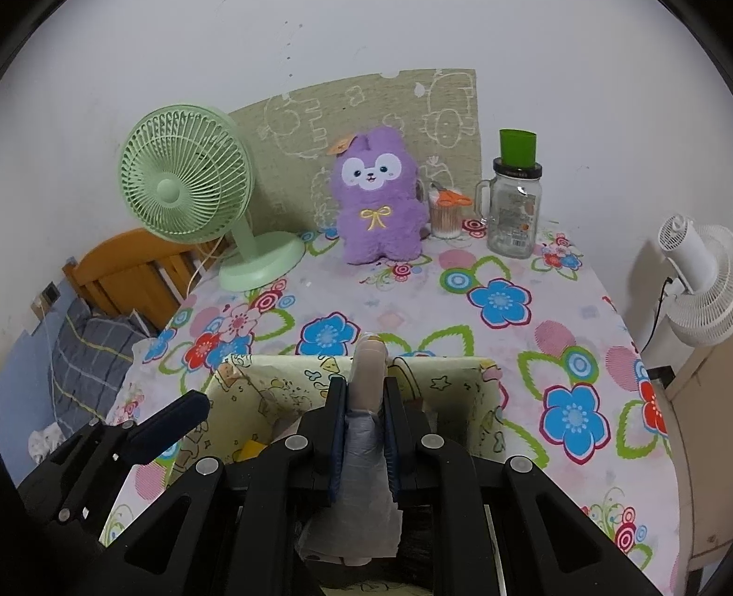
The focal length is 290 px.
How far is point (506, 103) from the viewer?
0.359m

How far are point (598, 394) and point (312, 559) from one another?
287mm

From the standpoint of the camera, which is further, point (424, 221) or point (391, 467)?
point (424, 221)

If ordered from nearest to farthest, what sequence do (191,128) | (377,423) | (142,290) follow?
(377,423), (191,128), (142,290)

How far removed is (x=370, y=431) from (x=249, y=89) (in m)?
0.558

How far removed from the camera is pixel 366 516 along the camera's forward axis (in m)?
0.083

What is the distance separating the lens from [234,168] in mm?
308

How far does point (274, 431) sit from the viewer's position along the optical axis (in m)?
0.234

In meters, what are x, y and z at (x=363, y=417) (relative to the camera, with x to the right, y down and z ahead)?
(-0.001, 0.044, 0.100)

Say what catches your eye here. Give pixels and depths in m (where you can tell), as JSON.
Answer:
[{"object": "green fan", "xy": [187, 181], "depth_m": 0.286}, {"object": "soft beige-and-grey roll", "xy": [370, 368], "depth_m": 0.111}, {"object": "white fan", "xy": [701, 279]}, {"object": "green cap", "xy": [518, 150], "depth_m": 0.300}, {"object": "purple plush toy", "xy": [376, 199], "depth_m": 0.395}, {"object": "patterned board", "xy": [294, 129], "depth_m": 0.441}]

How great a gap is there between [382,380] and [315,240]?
459 mm

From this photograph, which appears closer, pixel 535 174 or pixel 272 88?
pixel 535 174

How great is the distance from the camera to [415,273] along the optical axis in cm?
40.2

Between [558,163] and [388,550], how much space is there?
58.7cm

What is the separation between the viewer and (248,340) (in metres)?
0.357

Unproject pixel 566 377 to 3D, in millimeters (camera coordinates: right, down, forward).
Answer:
(203, 77, 232)

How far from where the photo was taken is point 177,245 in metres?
0.591

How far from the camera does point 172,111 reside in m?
0.234
